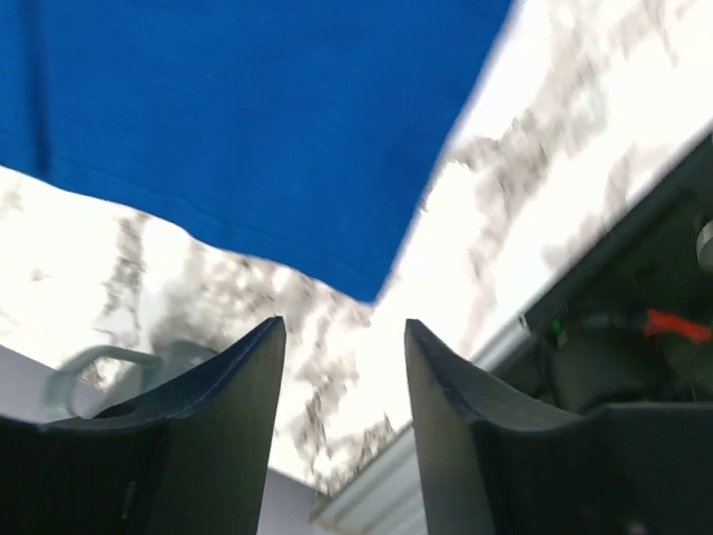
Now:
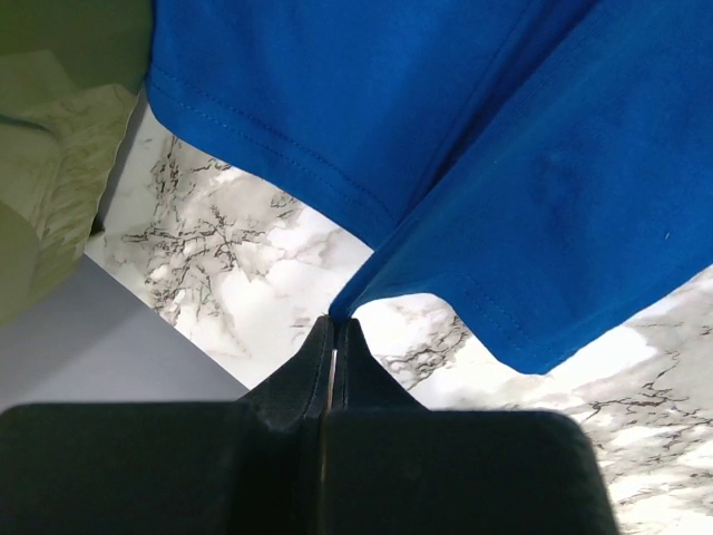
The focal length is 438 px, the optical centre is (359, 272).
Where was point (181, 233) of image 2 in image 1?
out of view
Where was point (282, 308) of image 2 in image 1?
[17, 267]
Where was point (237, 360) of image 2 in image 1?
[13, 334]
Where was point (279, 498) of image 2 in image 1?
on the gripper
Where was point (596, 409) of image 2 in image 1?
[247, 266]
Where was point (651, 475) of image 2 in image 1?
[313, 309]
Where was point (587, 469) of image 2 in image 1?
on the gripper
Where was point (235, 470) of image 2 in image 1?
on the gripper
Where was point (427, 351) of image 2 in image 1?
[125, 263]
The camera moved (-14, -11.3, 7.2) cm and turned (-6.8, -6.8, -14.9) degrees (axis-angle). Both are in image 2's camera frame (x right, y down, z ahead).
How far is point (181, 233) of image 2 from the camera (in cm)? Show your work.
In image 1: out of view, so can't triangulate
Depth ≈ 23.2 cm
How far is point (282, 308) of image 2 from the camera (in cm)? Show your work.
In image 1: (17, 267)
Lens distortion: small
Without the rotation = (17, 267) rotated by (6.8, 6.8, 14.9) degrees = (106, 141)
Disparity in x = 106 - 282 = -176 px
Pixels from centre = 106 - 359 = -253 px
Depth = (focal length * move right - pixels from centre * move ahead) / disparity = (438 * (-14) - (-253) * 7.2) / (-176) = (-6132 - (-1821.6)) / (-176) = -4310.4 / (-176) = 24.5 cm
